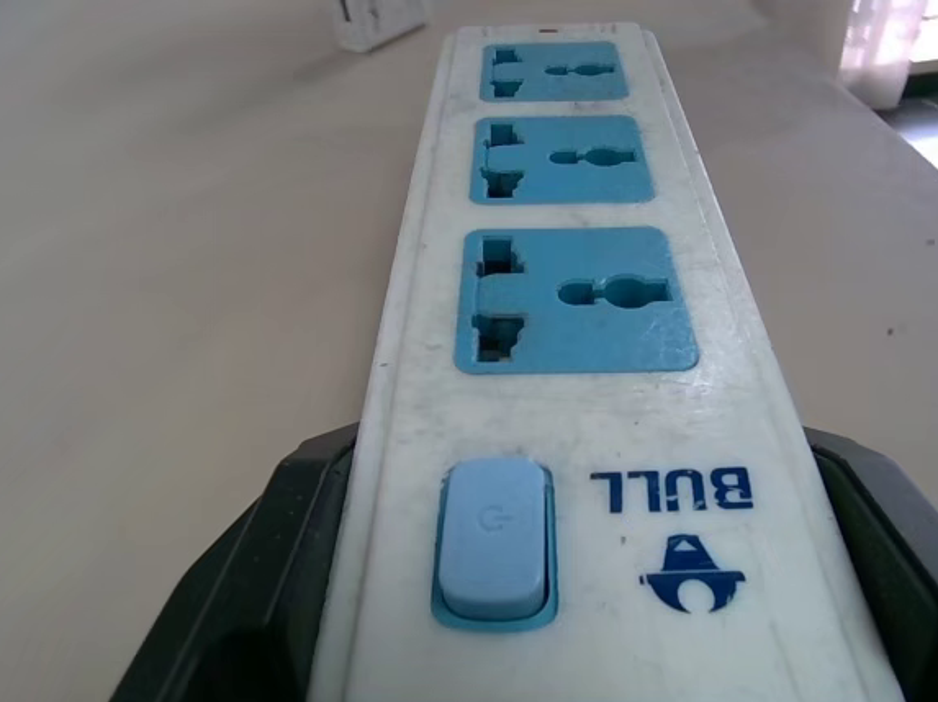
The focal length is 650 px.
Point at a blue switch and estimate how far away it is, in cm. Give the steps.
Position in the image: (495, 542)
Endpoints: (494, 457), (494, 629)
Size in pixels = 629 − 457 = 172 px
Physical size ≈ 1.8 cm
Depth = focal length × physical size / size in pixels = 650 × 1.8 / 172 = 6.8 cm
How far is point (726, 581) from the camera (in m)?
0.06
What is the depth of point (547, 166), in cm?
11.6
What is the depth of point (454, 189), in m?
0.11
